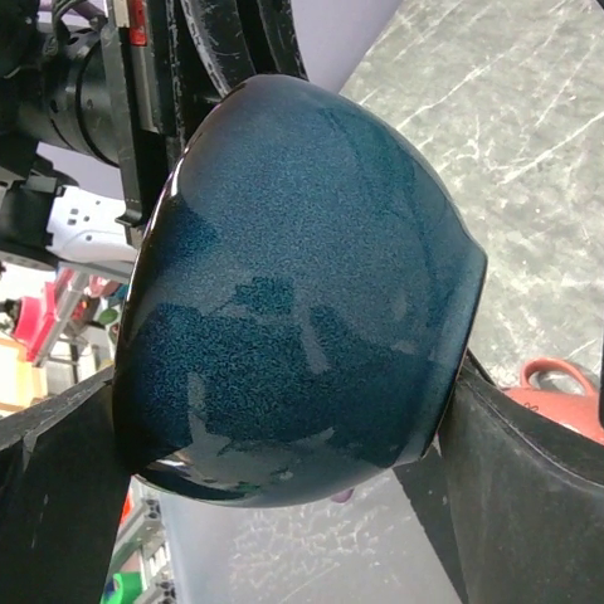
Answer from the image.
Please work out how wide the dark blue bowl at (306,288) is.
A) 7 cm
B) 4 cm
A
